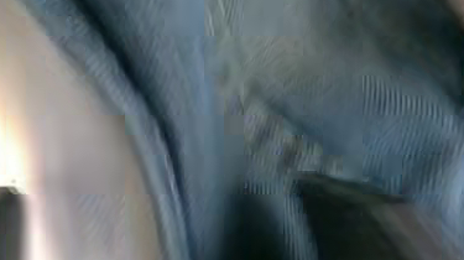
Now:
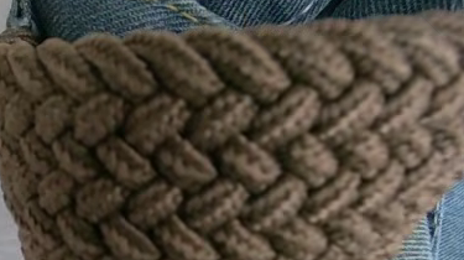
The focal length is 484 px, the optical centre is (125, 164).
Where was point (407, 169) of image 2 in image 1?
moved
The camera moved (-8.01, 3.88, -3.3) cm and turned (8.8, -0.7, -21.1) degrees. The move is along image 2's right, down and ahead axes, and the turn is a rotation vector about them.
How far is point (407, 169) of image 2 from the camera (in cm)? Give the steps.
Match in image 1: it moved, so can't triangulate
Depth by eye ≈ 5.5 cm
